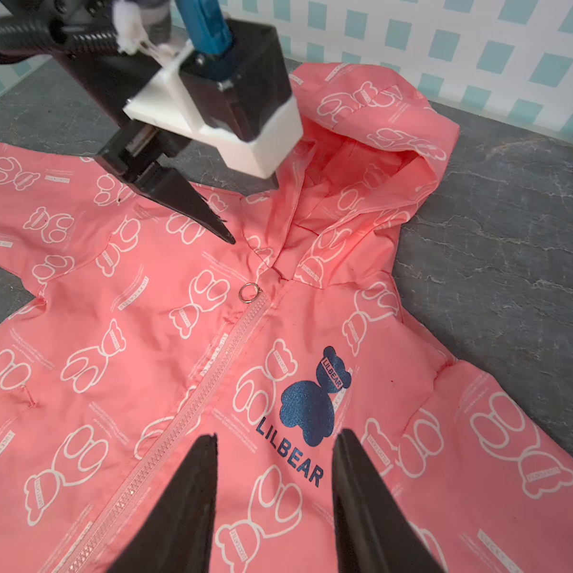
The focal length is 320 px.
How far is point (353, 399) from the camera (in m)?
0.25
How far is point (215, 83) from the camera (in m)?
0.13
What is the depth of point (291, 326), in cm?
29.4
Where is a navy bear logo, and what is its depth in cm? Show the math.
Location: (315, 396)
Opposite edges: (294, 426), (347, 372)
Size in pixels = √((347 − 294)² + (426 − 372)²) = 76 px
Actual size ≈ 5.9 cm
Distance from the camera = focal length × actual size ÷ size in pixels = 320 × 5.9 ÷ 76 = 24.8 cm
